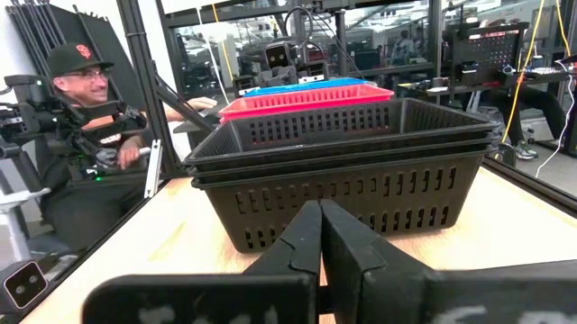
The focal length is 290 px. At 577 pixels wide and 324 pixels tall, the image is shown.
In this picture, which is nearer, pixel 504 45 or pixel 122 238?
pixel 122 238

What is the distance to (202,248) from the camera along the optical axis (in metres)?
0.44

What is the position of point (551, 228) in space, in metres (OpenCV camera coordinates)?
(0.342, 0.089, 0.385)

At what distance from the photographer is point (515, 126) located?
3.01m

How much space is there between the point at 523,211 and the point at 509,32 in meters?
2.39

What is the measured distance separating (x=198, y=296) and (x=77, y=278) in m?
0.51

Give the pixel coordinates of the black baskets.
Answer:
[351,171]

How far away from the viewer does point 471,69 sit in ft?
7.34

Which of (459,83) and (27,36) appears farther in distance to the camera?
(27,36)

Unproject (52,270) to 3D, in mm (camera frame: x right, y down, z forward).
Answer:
(-367, 166, 440)

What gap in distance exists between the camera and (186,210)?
22.96 inches

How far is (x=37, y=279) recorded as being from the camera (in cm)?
38.1

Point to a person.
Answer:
(91, 87)

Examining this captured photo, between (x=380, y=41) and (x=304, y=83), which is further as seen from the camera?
(x=380, y=41)

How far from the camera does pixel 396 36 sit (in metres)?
3.73

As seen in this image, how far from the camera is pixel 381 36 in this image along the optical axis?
3.77m

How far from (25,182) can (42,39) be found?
287.3 cm

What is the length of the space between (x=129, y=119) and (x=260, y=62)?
74.4 cm

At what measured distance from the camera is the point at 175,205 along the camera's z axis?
0.61 meters
